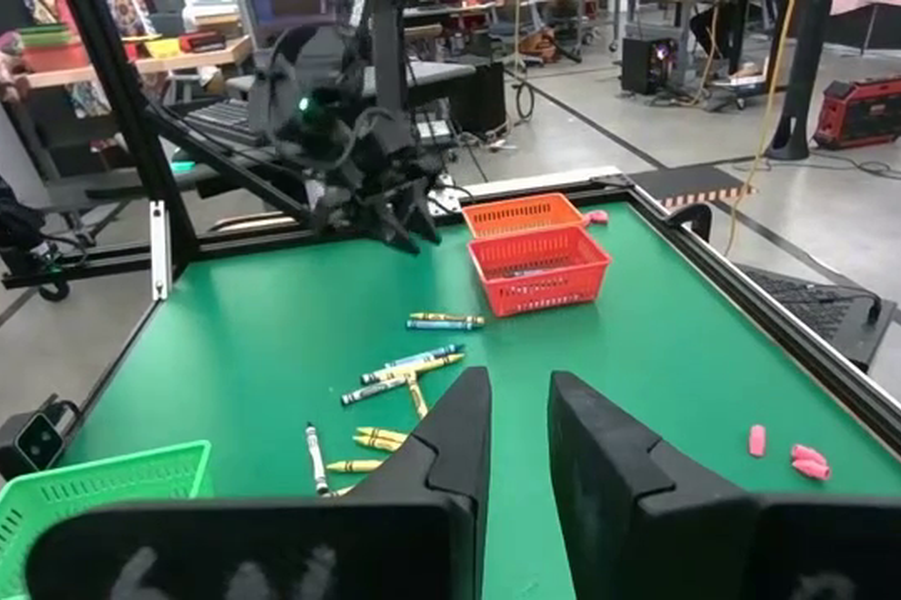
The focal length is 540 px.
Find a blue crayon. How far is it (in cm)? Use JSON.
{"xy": [453, 349], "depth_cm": 59.0}
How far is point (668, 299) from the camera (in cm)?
64.2
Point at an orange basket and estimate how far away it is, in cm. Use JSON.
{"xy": [526, 289], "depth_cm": 62.7}
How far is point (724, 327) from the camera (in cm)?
58.6
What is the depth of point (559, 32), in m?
5.281
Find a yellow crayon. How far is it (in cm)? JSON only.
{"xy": [371, 442], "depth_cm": 48.0}
